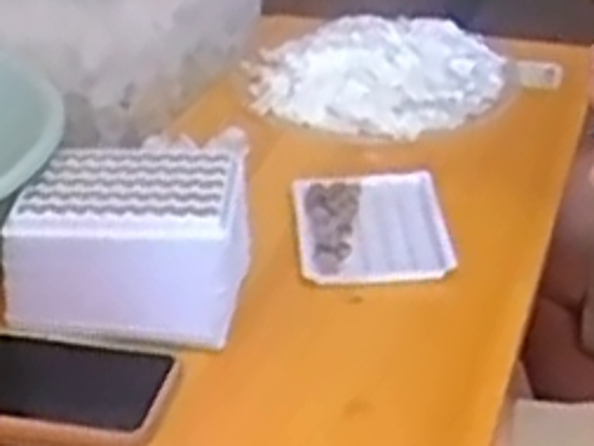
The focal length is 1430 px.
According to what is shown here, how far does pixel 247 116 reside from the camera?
1.08 meters

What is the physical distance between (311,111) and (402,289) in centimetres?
23.5

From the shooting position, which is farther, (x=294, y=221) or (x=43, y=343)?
(x=294, y=221)

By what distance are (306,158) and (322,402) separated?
12.39 inches

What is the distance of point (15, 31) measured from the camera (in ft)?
3.30

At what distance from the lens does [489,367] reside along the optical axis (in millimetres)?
830

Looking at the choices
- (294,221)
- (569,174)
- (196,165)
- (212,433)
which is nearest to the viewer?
(212,433)

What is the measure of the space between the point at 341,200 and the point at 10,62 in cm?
23.8

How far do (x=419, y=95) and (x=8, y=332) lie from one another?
0.40 meters

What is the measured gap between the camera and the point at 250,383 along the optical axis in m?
0.80

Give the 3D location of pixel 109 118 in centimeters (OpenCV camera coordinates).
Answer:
(-13.3, -7.4, 101.0)

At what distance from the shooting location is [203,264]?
2.661 ft

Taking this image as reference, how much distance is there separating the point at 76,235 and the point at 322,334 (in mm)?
153

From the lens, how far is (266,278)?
0.90 meters

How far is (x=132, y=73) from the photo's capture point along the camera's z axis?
39.89 inches

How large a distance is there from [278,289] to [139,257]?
10.9cm

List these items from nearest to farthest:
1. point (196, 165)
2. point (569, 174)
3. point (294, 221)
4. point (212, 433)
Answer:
point (212, 433) → point (196, 165) → point (294, 221) → point (569, 174)

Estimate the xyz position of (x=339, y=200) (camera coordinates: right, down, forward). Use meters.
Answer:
(0.029, -0.015, 0.963)

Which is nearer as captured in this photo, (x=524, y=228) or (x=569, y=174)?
(x=524, y=228)

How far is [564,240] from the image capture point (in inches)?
43.61

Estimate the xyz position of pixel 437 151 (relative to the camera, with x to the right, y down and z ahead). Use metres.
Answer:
(0.102, -0.052, 1.025)

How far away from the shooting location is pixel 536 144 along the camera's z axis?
106.5cm
